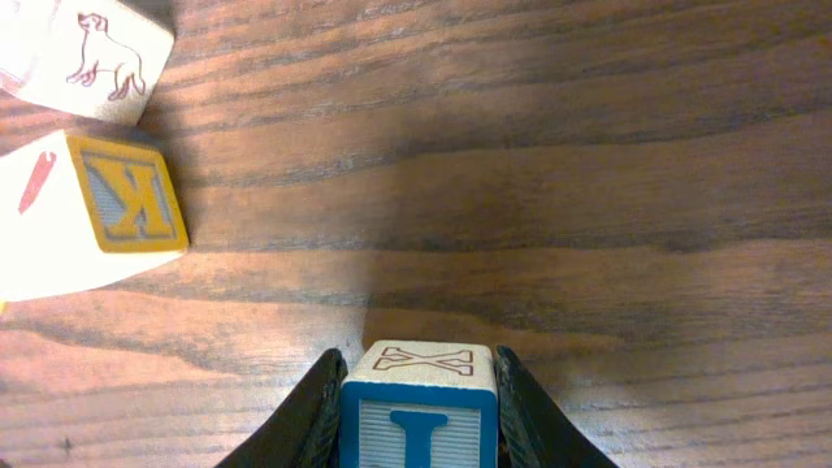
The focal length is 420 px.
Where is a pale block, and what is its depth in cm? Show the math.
Position in the image: (420, 384)
Edges: (342, 404), (497, 404)
Apparent size = 497 − 342 = 155 px
Actual size ≈ 2.8 cm
Depth = focal length × actual size ÷ apparent size = 420 × 2.8 ÷ 155 = 7.6 cm
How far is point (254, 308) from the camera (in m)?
0.116
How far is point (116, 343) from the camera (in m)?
0.124
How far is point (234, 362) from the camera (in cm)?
11.7
